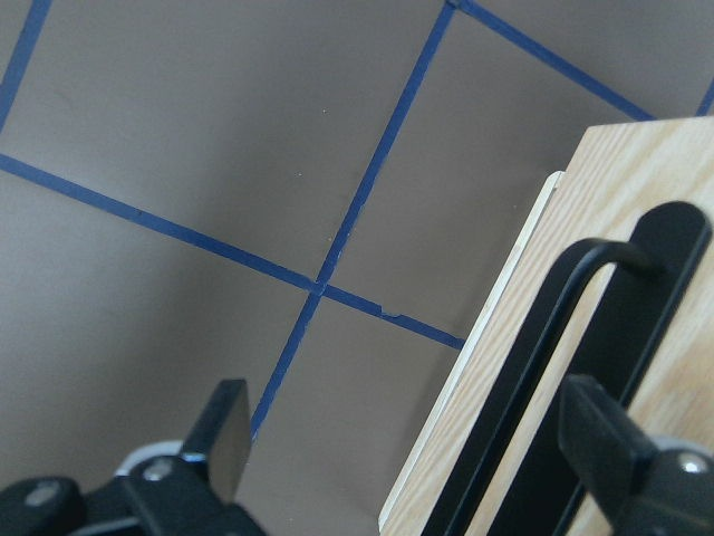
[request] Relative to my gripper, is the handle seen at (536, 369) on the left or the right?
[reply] right
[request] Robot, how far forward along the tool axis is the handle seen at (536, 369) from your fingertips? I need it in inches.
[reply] approximately 0.8 in
